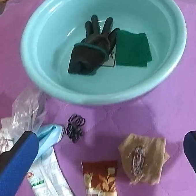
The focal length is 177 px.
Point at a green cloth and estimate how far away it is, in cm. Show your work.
Location: (132, 48)
Edge pixels: (116, 47), (150, 50)
Size in pixels = √((150 - 116)² + (50 - 47)²) = 34 px
Actual size ≈ 6.5 cm
Distance = focal length × actual size / size in pixels = 177 × 6.5 / 34 = 33.8 cm
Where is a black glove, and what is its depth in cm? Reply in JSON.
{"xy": [92, 51], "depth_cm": 30.6}
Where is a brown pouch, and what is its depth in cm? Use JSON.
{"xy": [142, 158], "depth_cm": 22.6}
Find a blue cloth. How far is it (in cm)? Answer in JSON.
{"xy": [49, 132], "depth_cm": 25.6}
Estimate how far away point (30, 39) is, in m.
0.276
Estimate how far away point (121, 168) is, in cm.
25.4
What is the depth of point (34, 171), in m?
0.246
